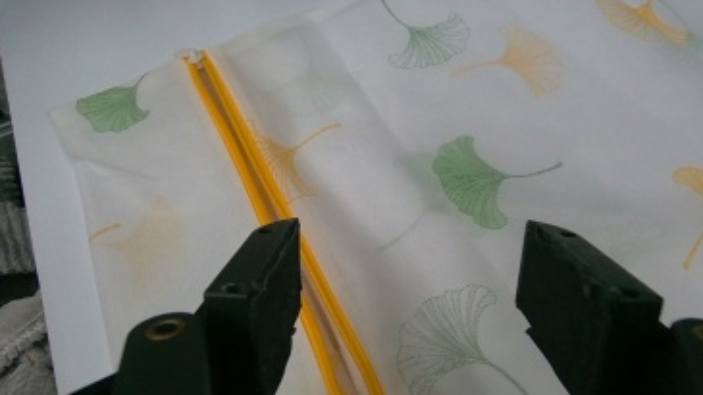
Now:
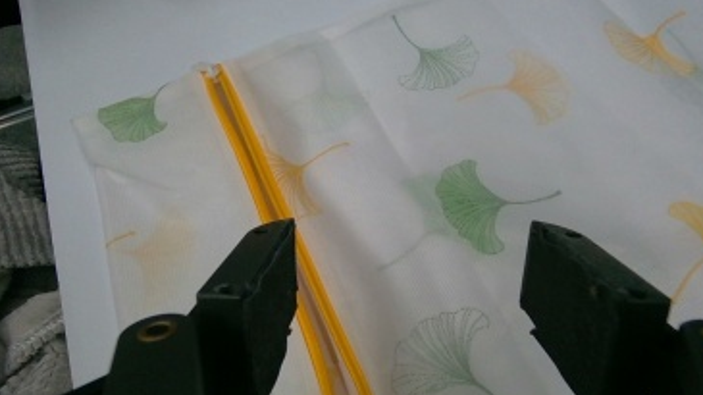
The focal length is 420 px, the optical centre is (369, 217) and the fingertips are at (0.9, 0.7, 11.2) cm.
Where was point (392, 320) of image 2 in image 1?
[395, 302]
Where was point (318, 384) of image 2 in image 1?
[320, 372]
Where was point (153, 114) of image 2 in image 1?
[134, 103]
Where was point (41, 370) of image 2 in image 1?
[14, 382]
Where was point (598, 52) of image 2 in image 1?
[590, 24]
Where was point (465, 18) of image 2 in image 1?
out of view
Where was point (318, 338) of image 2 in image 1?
[319, 324]
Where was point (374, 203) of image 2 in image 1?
[370, 183]
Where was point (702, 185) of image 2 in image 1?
out of view
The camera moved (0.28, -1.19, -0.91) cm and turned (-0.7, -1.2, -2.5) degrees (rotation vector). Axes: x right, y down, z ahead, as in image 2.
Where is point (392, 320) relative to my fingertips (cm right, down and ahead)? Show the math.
In image 1: (395, 302)
Lens distortion: small
With the camera's turn undone = (395, 302) rotated by (0.7, 1.2, 2.5) degrees = (400, 298)
Parallax in y = 298 - 320 = -22 px
Pixels from centre = 298 - 217 = 81 px
Depth = (focal length × move down - pixels from centre × move ahead) / parallax = (420 × (-1.19) - 81 × (-0.91)) / (-22) = (-499.8 - (-73.71)) / (-22) = -426.09 / (-22) = 19.4 cm
Right of the camera = (x - centre x) × depth / focal length = (392 - 369) × 19.4 / 420 = 1.1 cm
Down from the camera = (y - centre y) × depth / focal length = (320 - 217) × 19.4 / 420 = 4.8 cm
Offset = (right, down, depth) - fingertips = (1.1, 4.8, 19.4) - (0.9, 0.7, 11.2) = (0.2, 4.1, 8.2) cm
If I closed now, would that point be between the fingertips? no
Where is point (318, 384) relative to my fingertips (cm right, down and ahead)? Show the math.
In image 1: (320, 372)
Lens distortion: small
With the camera's turn undone = (320, 372) rotated by (0.7, 1.2, 2.5) degrees = (323, 364)
Parallax in y = 364 - 384 = -20 px
Pixels from centre = 364 - 217 = 147 px
Depth = (focal length × move down - pixels from centre × move ahead) / parallax = (420 × (-1.19) - 147 × (-0.91)) / (-20) = (-499.8 - (-133.77)) / (-20) = -366.03 / (-20) = 18.3 cm
Right of the camera = (x - centre x) × depth / focal length = (318 - 369) × 18.3 / 420 = -2.2 cm
Down from the camera = (y - centre y) × depth / focal length = (384 - 217) × 18.3 / 420 = 7.3 cm
Offset = (right, down, depth) - fingertips = (-2.2, 7.3, 18.3) - (0.9, 0.7, 11.2) = (-3.1, 6.6, 7.1) cm
If I closed now, would that point be between the fingertips? no
